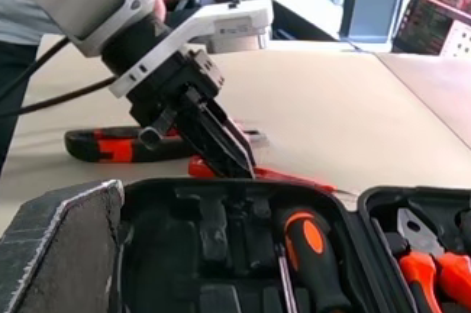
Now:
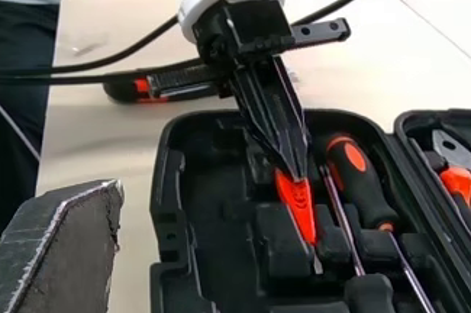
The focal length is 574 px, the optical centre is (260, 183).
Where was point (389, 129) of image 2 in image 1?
[352, 206]
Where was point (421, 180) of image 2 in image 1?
[379, 265]
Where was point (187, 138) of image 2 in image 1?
[143, 207]
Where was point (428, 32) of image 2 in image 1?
[408, 99]
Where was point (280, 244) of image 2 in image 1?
out of view
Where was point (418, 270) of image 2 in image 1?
out of view
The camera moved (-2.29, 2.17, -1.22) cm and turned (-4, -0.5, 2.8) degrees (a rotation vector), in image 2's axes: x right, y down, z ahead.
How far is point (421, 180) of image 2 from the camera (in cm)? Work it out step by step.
Same point in image 1: (379, 265)
Lens distortion: small
Without the rotation = (379, 265) rotated by (4, 0.5, -2.8) degrees = (386, 219)
Shift in y = 219 − 180 = 39 px
Pixels from centre = 219 − 183 = 36 px
Depth = (focal length × move down − pixels from centre × move ahead) / shift = (574 × 2.17 − 36 × (-1.22)) / 39 = (1245.58 − (-43.92)) / 39 = 1289.5 / 39 = 33.1 cm
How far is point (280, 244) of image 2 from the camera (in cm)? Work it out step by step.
Same point in image 1: out of view, so can't triangulate
Depth by eye ≈ 28.3 cm
